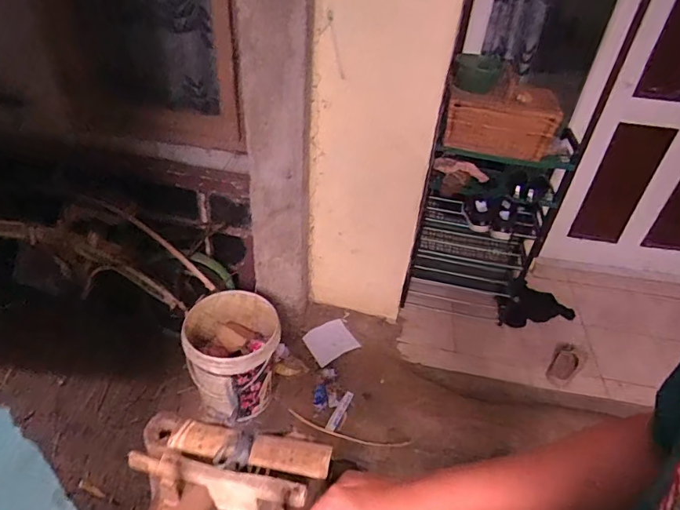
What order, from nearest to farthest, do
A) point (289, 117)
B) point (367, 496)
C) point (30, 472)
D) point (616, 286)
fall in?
1. point (367, 496)
2. point (30, 472)
3. point (289, 117)
4. point (616, 286)

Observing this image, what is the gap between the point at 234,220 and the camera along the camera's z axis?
1.73 m

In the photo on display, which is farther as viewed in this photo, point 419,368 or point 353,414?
point 419,368

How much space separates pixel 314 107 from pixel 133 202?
77.2 cm

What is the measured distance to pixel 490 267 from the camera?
2.11m

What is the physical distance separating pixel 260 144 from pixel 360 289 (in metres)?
0.85

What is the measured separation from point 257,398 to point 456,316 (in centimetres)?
101.0

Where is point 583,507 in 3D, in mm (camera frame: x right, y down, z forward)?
(229, 238, 438)

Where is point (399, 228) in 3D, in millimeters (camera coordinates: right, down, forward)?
(240, -106, 1861)

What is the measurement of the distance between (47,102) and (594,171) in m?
2.32

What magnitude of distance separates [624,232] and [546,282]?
0.49 m

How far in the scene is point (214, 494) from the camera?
57.9 cm

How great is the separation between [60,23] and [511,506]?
6.093 feet

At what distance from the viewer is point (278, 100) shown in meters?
1.28

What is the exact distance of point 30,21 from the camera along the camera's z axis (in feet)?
5.00

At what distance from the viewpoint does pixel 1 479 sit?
596 millimetres

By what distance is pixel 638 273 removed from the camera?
2455 mm

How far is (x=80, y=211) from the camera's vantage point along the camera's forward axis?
1570 mm

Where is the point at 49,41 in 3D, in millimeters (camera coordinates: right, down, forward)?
(-1002, -735, 1572)

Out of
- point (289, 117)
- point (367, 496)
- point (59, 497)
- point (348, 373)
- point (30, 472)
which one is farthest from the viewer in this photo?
point (348, 373)

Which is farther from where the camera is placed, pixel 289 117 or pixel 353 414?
pixel 353 414

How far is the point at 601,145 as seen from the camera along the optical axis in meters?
2.06

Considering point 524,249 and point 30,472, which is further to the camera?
point 524,249
